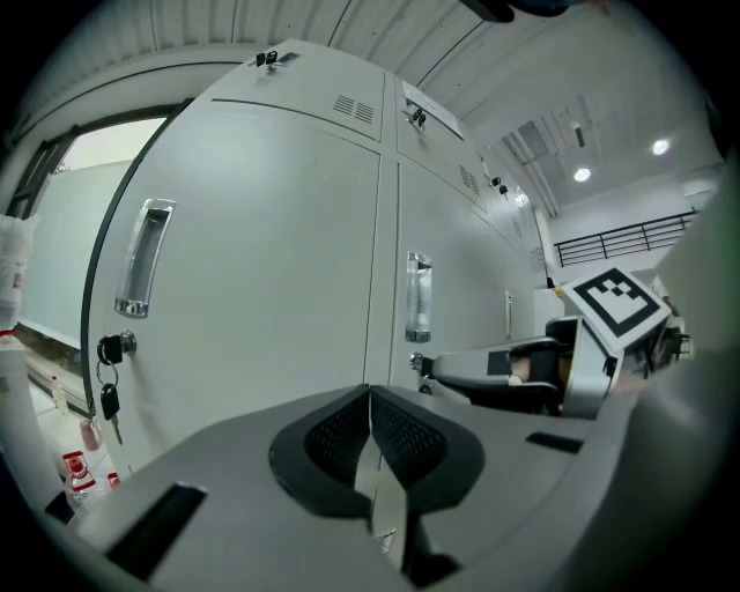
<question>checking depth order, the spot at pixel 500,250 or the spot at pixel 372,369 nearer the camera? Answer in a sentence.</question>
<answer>Comparing the spot at pixel 500,250 with the spot at pixel 372,369, the nearer to the camera is the spot at pixel 372,369.</answer>
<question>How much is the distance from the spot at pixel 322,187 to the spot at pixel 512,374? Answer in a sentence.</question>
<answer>The Euclidean distance from the spot at pixel 322,187 to the spot at pixel 512,374 measures 23.9 cm.</answer>
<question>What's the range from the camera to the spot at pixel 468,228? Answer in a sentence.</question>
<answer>By my estimate, the spot at pixel 468,228 is 29.2 cm from the camera.</answer>
